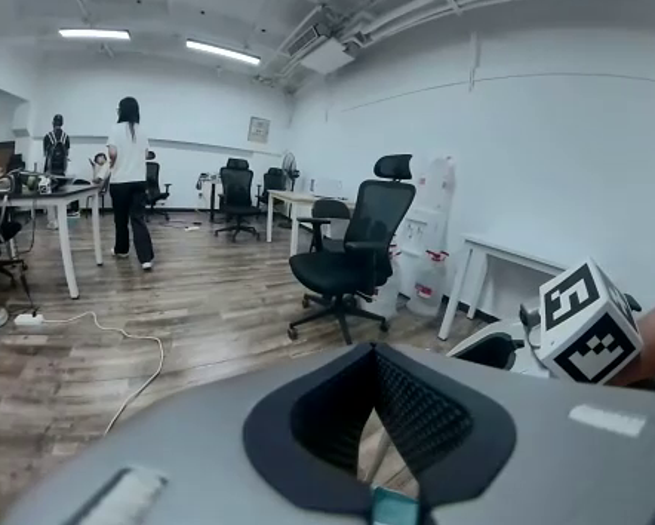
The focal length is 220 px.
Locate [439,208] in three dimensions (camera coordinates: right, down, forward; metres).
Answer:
(0.957, -0.462, 1.710)

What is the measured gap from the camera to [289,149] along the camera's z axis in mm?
4461

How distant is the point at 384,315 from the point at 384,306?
72mm

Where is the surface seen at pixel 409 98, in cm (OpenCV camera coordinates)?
(83.5, -176.7, 189.8)

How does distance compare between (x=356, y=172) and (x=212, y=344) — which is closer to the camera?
(x=212, y=344)

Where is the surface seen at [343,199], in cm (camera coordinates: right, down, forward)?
(19.3, -82.8, 283.4)

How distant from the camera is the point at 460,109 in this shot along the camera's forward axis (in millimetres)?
1477

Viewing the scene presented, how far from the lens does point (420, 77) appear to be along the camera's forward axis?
1.741 meters

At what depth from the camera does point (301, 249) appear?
9.408 ft

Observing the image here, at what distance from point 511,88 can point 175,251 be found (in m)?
3.658

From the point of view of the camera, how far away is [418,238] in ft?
5.785

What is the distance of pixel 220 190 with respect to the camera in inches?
163.22

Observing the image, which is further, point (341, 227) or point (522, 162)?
point (341, 227)

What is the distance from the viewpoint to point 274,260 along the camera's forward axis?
253.1 cm

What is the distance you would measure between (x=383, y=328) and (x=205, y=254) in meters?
2.084

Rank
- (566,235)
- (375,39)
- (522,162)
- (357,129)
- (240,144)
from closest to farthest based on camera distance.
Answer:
1. (566,235)
2. (522,162)
3. (375,39)
4. (357,129)
5. (240,144)

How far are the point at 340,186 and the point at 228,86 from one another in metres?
3.463

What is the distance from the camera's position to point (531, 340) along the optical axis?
0.150 metres

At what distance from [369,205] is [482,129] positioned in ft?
3.974

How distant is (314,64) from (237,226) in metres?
2.698

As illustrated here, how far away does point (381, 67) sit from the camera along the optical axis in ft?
7.057

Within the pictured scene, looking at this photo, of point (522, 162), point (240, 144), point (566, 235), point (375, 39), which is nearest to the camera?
point (566, 235)
